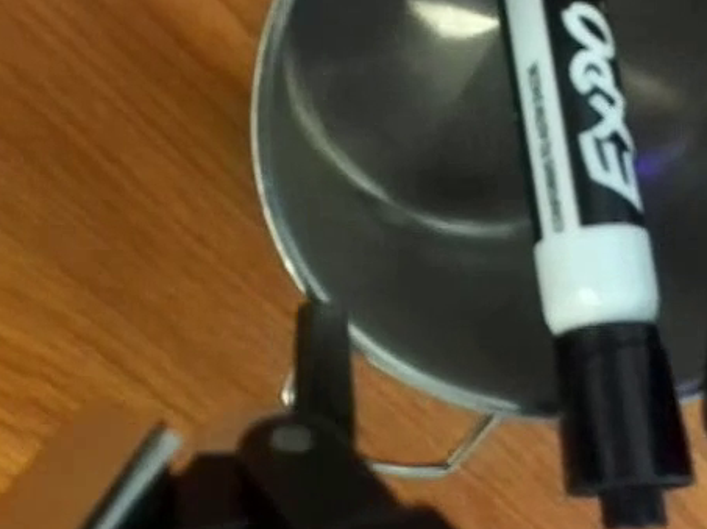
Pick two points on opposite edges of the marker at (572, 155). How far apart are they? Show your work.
Physical size ~ 1.6 cm
Opposite edges: (527, 162), (632, 146)
Apparent size = sqrt((632 - 527)**2 + (162 - 146)**2) = 106 px
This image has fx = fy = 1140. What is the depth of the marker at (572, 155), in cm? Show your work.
Depth = focal length * physical size / apparent size = 1140 * 1.6 / 106 = 17.2 cm
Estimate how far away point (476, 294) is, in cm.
20.9
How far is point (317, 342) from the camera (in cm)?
14.9
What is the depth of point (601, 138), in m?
0.169
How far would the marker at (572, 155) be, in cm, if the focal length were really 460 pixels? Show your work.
Depth = focal length * physical size / apparent size = 460 * 1.6 / 106 = 6.9 cm
